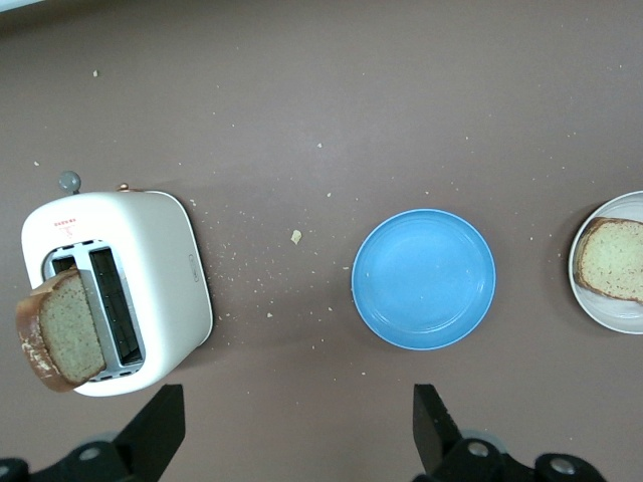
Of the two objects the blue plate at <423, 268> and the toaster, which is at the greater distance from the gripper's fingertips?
blue plate

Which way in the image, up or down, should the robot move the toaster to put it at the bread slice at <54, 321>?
down

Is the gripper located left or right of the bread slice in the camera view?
right

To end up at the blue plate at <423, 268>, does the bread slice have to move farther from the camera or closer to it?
farther

